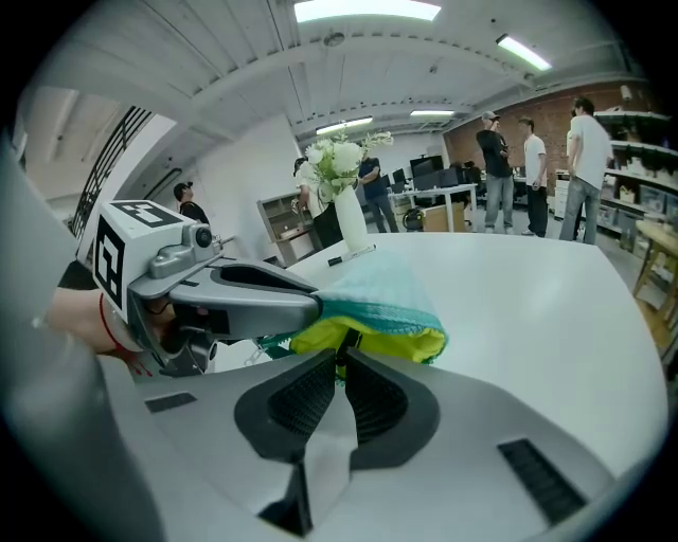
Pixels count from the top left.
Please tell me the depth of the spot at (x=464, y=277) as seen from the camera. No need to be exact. Approx. 22 cm.
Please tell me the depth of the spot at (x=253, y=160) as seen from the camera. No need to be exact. Approx. 232 cm.
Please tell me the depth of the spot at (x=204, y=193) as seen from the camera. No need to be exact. Approx. 239 cm.
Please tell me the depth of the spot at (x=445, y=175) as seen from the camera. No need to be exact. Approx. 190 cm.
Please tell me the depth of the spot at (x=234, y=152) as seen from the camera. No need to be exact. Approx. 221 cm.
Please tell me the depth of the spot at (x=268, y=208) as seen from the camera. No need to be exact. Approx. 203 cm.
